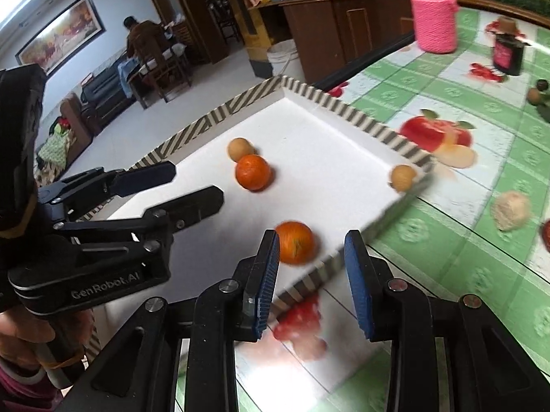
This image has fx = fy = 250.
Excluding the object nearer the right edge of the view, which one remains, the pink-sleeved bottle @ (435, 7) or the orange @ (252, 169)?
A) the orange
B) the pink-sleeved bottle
A
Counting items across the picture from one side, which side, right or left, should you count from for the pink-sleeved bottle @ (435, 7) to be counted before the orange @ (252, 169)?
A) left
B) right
B
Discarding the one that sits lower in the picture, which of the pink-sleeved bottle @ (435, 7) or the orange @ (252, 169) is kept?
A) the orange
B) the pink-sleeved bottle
B
